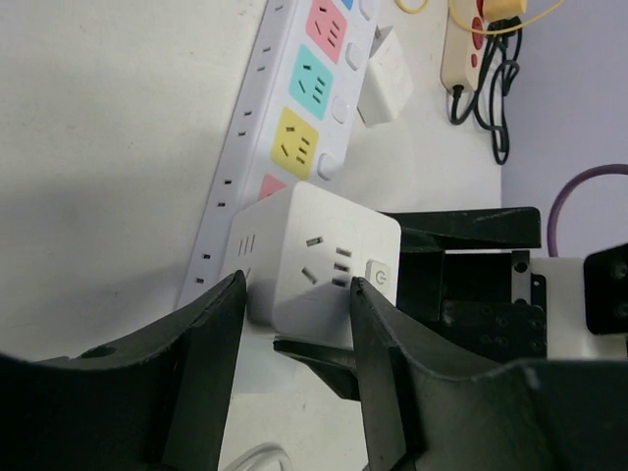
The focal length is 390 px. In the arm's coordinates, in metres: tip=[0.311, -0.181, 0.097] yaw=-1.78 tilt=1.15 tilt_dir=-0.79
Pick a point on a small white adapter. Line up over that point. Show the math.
Small white adapter: at (299, 244)
Spot straight below the gripper: (297, 283)
Gap right in the image ≈ 0.001 m
Gap up in the image ≈ 0.016 m
Image right, in the arm's axes = (cos(yaw), sin(yaw)) = (cos(-1.78), sin(-1.78)) = (-0.208, -0.978)
Image up, in the arm's axes = (-sin(yaw), cos(yaw)) = (0.978, -0.208)
Move = gap right × image right + gap up × image up = 0.001 × (-0.208, -0.978) + 0.016 × (0.978, -0.208) = (0.015, -0.004) m
Target = tip + move = (0.311, -0.181) + (0.015, -0.004) = (0.326, -0.185) m
Distance to move = √(0.015² + (-0.004)²) = 0.016 m
Lined up before moving (within 0.02 m)? 0.016 < 0.02, so yes
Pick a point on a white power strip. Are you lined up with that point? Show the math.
White power strip: at (288, 132)
Spot straight below the gripper: (297, 283)
Gap right in the image ≈ 0.053 m, ignoring height (the point only appears left of the landing spot because of the viewpoint)
Gap up in the image ≈ 0.078 m
Image right, in the arm's axes = (cos(yaw), sin(yaw)) = (cos(-1.78), sin(-1.78)) = (-0.208, -0.978)
Image up, in the arm's axes = (-sin(yaw), cos(yaw)) = (0.978, -0.208)
Move = gap right × image right + gap up × image up = 0.053 × (-0.208, -0.978) + 0.078 × (0.978, -0.208) = (0.065, -0.068) m
Target = tip + move = (0.311, -0.181) + (0.065, -0.068) = (0.376, -0.249) m
Distance to move = √(0.065² + (-0.068)²) = 0.094 m
Lined up (within 0.02 m)? 0.094 ≥ 0.02, so no
